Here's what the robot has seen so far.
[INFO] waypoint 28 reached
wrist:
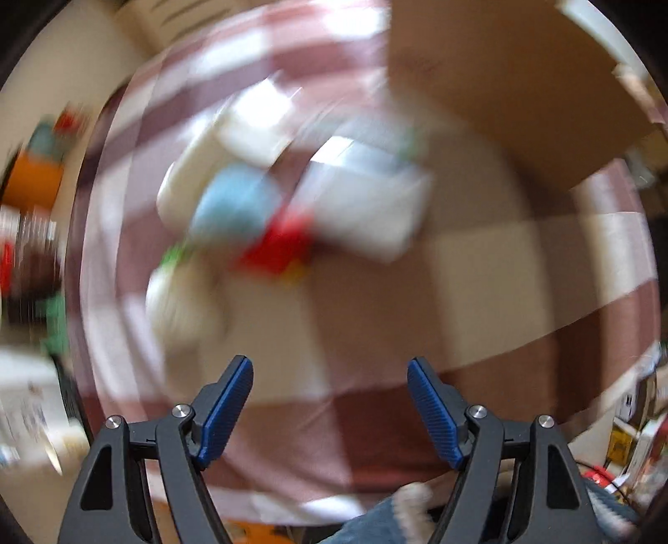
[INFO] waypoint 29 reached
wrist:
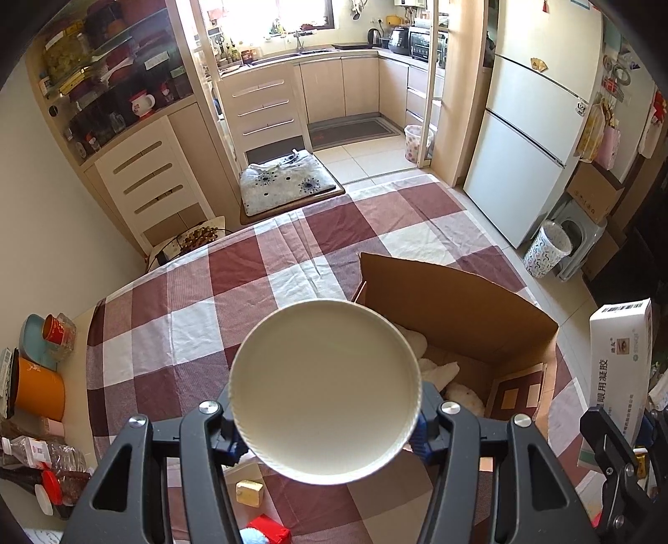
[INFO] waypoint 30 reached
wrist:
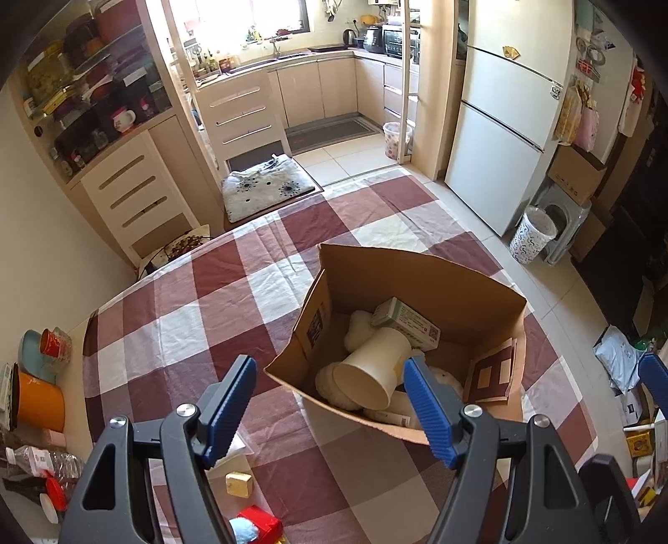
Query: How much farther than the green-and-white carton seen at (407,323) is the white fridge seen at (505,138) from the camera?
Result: 599 mm.
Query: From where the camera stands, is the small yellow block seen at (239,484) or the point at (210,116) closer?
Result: The small yellow block seen at (239,484).
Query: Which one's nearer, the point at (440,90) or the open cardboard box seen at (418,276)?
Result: The open cardboard box seen at (418,276).
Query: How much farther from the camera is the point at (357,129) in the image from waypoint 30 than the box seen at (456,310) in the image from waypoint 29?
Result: 1802 mm.
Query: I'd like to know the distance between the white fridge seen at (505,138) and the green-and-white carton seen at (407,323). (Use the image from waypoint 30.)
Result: 1287 mm.
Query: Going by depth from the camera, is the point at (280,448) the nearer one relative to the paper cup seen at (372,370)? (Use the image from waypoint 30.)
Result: No.
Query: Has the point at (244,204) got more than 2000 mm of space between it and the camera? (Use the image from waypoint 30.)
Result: No.
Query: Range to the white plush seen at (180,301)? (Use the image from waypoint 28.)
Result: 170 mm.
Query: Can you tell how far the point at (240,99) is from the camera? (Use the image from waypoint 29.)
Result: 860 mm.
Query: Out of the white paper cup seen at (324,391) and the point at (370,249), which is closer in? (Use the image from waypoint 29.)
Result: The white paper cup seen at (324,391).
